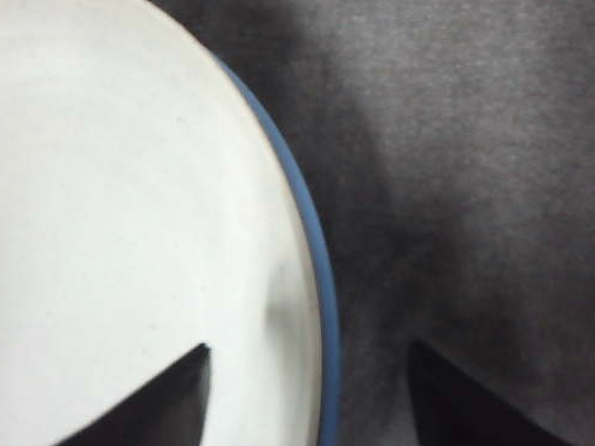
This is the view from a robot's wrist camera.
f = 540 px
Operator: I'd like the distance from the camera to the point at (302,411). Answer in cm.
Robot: 12.4
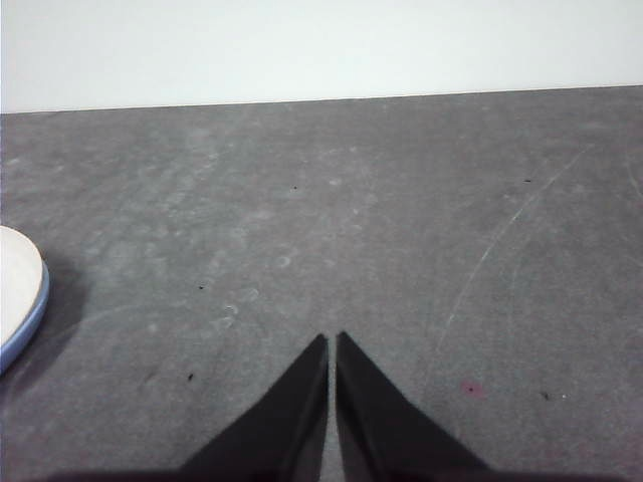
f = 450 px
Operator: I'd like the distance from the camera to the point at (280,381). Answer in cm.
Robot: 9.4
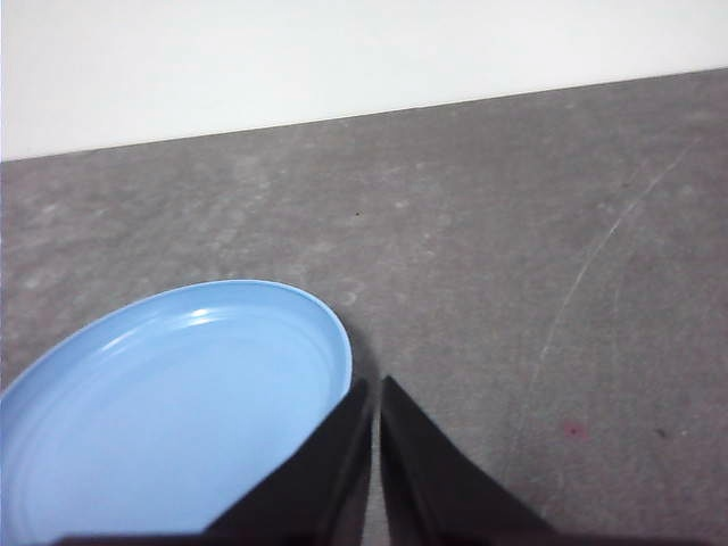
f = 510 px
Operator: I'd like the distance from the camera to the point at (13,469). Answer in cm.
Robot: 26.0
